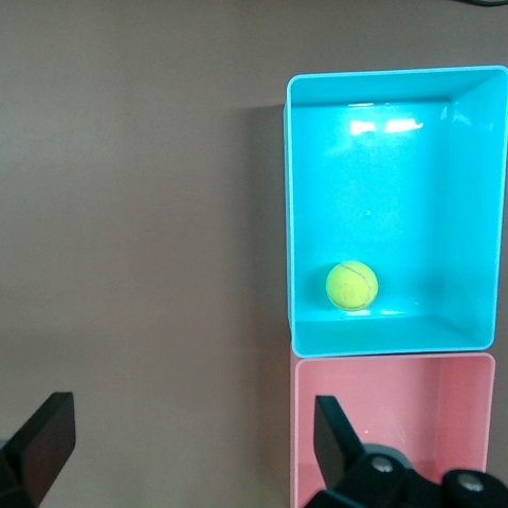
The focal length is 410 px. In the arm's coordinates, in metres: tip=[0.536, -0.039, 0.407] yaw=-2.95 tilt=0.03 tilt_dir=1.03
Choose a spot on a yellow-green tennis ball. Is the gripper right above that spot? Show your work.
Yellow-green tennis ball: pixel (352, 280)
Where the gripper would land: (219, 258)
Offset right in the picture ≈ 0.169 m
Offset up in the picture ≈ -0.023 m
Picture right, in the arm's axes = (cos(yaw), sin(yaw)) = (cos(-2.95), sin(-2.95)) = (-0.982, -0.190)
Picture up, in the arm's axes = (-sin(yaw), cos(yaw)) = (0.190, -0.982)
Move = offset right × picture right + offset up × picture up = 0.169 × (-0.982, -0.190) + (-0.023) × (0.190, -0.982) = (-0.170, -0.010) m
Target = tip + move = (0.536, -0.039) + (-0.170, -0.010) = (0.366, -0.049) m
Distance to move = √((-0.170)² + (-0.010)²) = 0.170 m
Lined up (within 0.02 m)? 0.170 ≥ 0.02, so no
